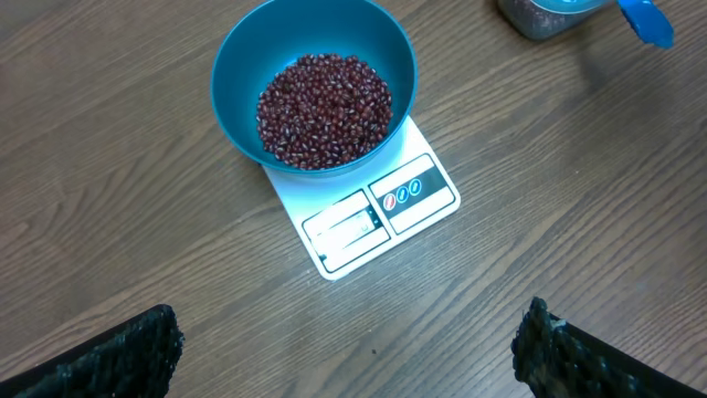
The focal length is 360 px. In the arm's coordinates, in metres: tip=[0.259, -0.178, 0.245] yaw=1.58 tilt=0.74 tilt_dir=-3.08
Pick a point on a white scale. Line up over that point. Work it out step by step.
White scale: at (359, 210)
Going straight down, the gripper lands at: (365, 311)
Offset right in the image ≈ -0.005 m
Offset up in the image ≈ 0.092 m
Image right, in the arm's axes = (cos(yaw), sin(yaw)) = (cos(1.58), sin(1.58)) = (-0.009, 1.000)
Image up, in the arm's axes = (-sin(yaw), cos(yaw)) = (-1.000, -0.009)
Move = offset right × image right + offset up × image up = -0.005 × (-0.009, 1.000) + 0.092 × (-1.000, -0.009) = (-0.092, -0.006) m
Goal = tip + move = (0.259, -0.178) + (-0.092, -0.006) = (0.167, -0.184) m
Distance to move = √((-0.092)² + (-0.006)²) = 0.092 m
Lined up already (within 0.02 m)? 0.092 ≥ 0.02, so no
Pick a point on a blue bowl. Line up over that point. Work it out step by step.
Blue bowl: at (288, 29)
Going straight down, the gripper lands at: (365, 311)
Offset right in the image ≈ -0.070 m
Offset up in the image ≈ 0.251 m
Image right, in the arm's axes = (cos(yaw), sin(yaw)) = (cos(1.58), sin(1.58)) = (-0.009, 1.000)
Image up, in the arm's axes = (-sin(yaw), cos(yaw)) = (-1.000, -0.009)
Move = offset right × image right + offset up × image up = -0.070 × (-0.009, 1.000) + 0.251 × (-1.000, -0.009) = (-0.250, -0.072) m
Goal = tip + move = (0.259, -0.178) + (-0.250, -0.072) = (0.009, -0.250) m
Distance to move = √((-0.250)² + (-0.072)²) = 0.260 m
Lined up already (within 0.02 m)? 0.260 ≥ 0.02, so no
